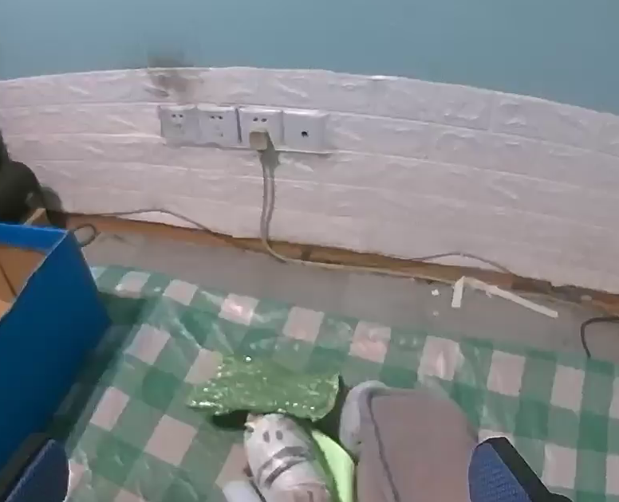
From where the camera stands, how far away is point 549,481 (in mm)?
315

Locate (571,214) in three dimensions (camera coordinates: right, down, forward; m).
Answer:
(0.487, -0.078, 0.825)

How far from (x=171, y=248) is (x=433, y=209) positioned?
0.568m

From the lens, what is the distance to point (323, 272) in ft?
3.301

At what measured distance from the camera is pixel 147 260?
1039 mm

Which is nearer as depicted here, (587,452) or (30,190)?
(587,452)

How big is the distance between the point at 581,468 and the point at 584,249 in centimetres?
65.4

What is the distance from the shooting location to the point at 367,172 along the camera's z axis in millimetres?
885

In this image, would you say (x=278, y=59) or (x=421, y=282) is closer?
(x=278, y=59)

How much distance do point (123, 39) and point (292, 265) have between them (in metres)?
0.565

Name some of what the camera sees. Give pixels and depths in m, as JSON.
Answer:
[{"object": "green-and-white checked plastic cloth", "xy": [593, 425], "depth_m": 0.341}]

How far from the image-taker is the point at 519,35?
657 millimetres

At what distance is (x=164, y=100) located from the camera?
876 millimetres

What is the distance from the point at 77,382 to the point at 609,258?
93.6 cm

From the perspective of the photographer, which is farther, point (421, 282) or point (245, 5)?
point (421, 282)

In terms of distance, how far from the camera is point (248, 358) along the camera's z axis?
0.379 m

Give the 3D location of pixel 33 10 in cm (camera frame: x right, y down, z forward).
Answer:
(-52.8, -49.7, 78.2)

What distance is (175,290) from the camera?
1.417ft
